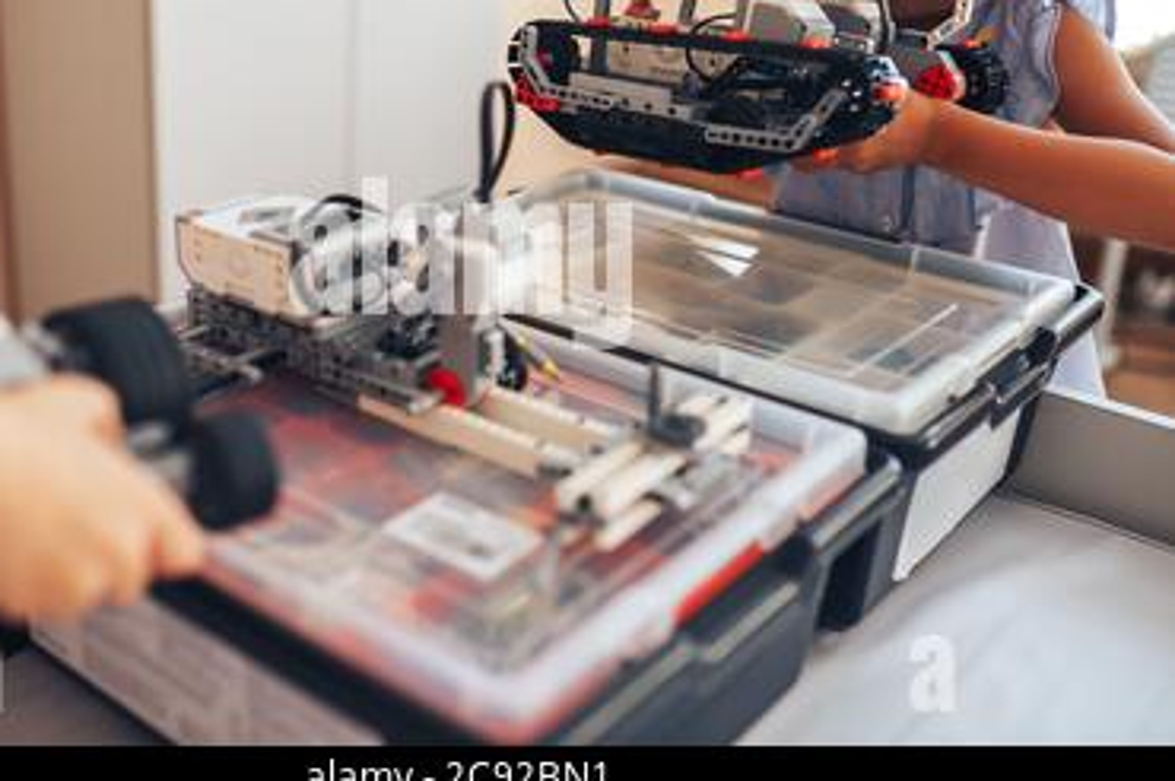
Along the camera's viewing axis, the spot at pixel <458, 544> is 966 millimetres out.
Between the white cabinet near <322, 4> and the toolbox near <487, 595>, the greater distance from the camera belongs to the white cabinet.
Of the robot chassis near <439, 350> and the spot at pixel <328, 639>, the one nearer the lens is the spot at pixel <328, 639>.
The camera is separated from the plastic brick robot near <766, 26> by 1158 millimetres.
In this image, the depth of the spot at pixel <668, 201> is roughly 1400 millimetres.
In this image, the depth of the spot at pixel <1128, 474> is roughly 1223 millimetres.
